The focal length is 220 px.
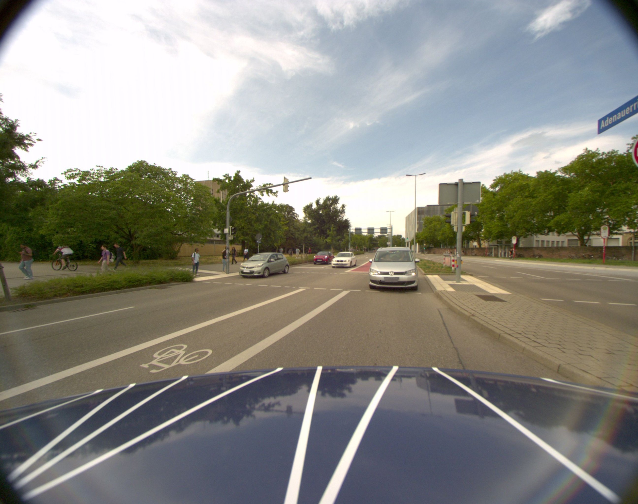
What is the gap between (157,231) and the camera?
1437 cm

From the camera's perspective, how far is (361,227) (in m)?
59.6

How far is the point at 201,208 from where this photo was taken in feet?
54.3

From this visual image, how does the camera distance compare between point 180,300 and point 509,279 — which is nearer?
point 180,300

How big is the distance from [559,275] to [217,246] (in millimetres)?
42811

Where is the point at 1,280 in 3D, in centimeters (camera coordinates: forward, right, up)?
(660, -938, -76)

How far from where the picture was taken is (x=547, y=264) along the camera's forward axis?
2323 centimetres

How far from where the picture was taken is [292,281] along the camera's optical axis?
12258mm

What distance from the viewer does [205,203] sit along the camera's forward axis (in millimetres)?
16746

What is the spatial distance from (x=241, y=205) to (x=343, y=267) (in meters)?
16.9

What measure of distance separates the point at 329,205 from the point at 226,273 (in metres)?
60.1

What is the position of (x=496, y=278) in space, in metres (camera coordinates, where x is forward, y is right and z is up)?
(11.80, 9.27, -1.27)

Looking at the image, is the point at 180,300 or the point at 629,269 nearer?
the point at 180,300

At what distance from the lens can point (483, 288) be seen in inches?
356

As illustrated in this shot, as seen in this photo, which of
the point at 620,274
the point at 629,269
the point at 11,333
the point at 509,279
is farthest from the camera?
the point at 629,269

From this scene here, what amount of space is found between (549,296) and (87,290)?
16217 mm

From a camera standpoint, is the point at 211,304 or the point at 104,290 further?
the point at 104,290

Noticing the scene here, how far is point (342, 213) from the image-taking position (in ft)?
238

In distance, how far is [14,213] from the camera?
673 cm

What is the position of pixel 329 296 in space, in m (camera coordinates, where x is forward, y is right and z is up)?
(8.15, 0.36, -1.52)

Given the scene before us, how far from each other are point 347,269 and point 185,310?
13.3m

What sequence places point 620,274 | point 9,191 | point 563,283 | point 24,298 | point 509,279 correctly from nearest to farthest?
point 9,191, point 24,298, point 563,283, point 509,279, point 620,274

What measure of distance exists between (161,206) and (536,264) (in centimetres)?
3527
